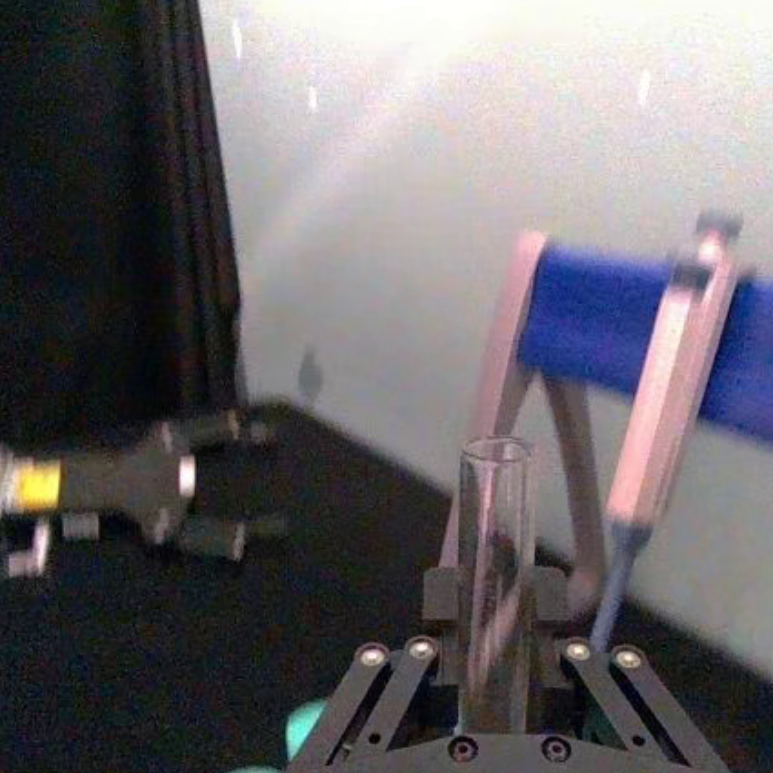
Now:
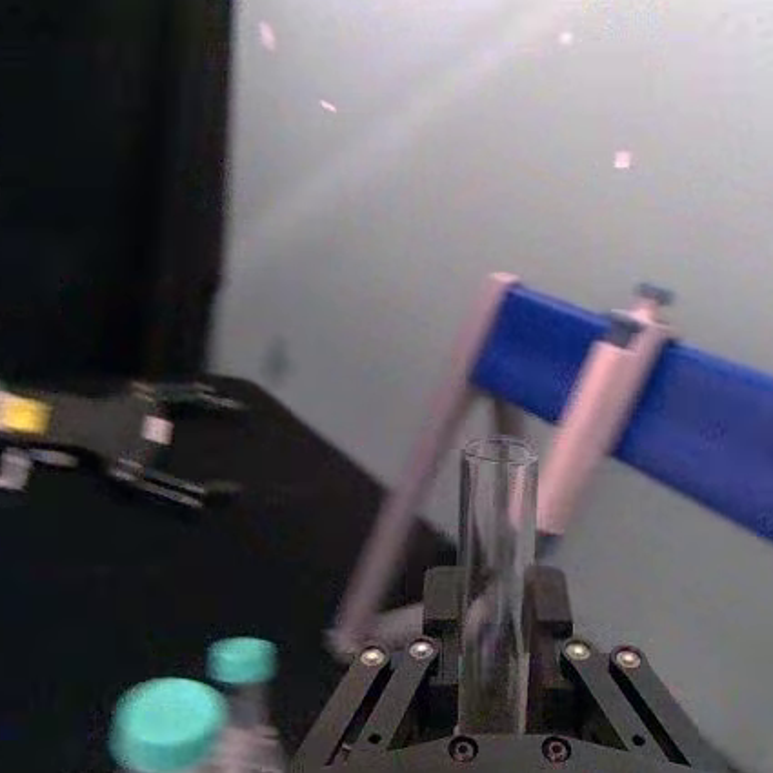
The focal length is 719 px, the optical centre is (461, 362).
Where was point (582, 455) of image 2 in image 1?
[660, 422]
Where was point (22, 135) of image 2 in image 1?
[12, 189]
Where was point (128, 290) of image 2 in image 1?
[147, 328]
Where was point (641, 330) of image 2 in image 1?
[708, 269]
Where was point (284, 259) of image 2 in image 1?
[298, 267]
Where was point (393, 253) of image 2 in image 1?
[408, 240]
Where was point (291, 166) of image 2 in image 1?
[288, 170]
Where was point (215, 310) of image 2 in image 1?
[239, 333]
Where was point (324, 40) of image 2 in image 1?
[297, 31]
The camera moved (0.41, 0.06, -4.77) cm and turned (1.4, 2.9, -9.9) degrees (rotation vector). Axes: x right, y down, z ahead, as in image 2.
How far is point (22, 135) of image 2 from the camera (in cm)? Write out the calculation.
In image 1: (12, 189)
Lens distortion: small
Corrected for the turn = (12, 189) rotated by (-1.4, -2.9, 9.9) degrees = (0, 123)
Parallax in x = 0 - 22 = -22 px
Pixels from centre = 0 - 461 = -461 px
Depth = (focal length * move right - pixels from centre * move ahead) / parallax = (719 * 0.41 - (-461) * (-4.77)) / (-22) = (294.79 - 2198.97) / (-22) = -1904.18 / (-22) = 86.6 cm
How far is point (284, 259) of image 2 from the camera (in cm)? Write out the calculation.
In image 1: (298, 267)
Lens distortion: small
Corrected for the turn = (298, 267) rotated by (-1.4, -2.9, 9.9) degrees = (278, 254)
Parallax in x = 278 - 284 = -6 px, too small to triangulate
Depth: about 90.3 cm
